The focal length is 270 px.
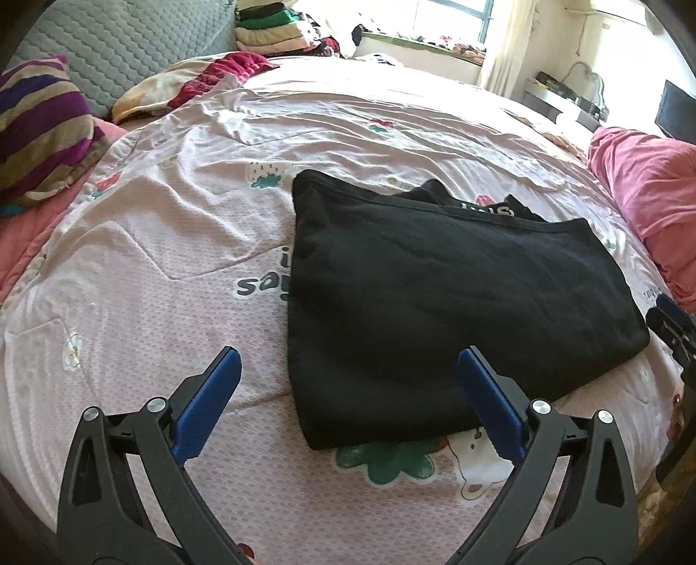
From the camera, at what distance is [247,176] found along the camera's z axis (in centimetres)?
28.9

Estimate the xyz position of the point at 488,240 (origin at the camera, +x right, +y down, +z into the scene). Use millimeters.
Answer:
(139, -37, 237)

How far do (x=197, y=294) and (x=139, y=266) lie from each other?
0.075m

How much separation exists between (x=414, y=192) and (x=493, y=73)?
2.871 meters

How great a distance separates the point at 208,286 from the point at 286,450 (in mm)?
132

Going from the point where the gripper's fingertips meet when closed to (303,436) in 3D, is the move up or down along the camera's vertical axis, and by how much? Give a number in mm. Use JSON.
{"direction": "down", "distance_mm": 51}

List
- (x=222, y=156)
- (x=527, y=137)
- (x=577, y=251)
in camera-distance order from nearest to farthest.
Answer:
(x=577, y=251)
(x=222, y=156)
(x=527, y=137)

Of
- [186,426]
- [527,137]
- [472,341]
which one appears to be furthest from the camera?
[527,137]

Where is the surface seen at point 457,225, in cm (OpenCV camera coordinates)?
(10.7, -5.1, 24.4)

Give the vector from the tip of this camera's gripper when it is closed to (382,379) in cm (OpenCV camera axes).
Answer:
(1.9, 2.0, 0.7)

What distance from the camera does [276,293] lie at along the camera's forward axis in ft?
0.605

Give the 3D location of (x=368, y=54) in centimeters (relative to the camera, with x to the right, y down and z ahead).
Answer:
(20.1, -211.7, 188.4)

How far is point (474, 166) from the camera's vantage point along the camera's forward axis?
38.6 cm

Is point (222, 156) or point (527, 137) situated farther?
point (527, 137)

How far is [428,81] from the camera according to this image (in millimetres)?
979

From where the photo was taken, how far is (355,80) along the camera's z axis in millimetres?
743

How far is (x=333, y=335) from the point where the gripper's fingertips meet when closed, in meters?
0.018

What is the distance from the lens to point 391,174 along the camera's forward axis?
0.325 meters

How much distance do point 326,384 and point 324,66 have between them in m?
1.290

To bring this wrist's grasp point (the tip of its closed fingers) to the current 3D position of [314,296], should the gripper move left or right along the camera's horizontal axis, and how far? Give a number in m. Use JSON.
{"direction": "left", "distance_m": 0.020}

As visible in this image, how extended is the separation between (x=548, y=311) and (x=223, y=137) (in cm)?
47.1

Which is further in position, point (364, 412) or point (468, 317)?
point (468, 317)

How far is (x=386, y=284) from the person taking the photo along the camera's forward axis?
0.173 m

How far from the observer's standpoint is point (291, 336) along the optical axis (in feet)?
0.491

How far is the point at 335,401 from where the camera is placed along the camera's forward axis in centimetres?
12.2

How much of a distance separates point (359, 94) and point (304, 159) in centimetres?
43.7
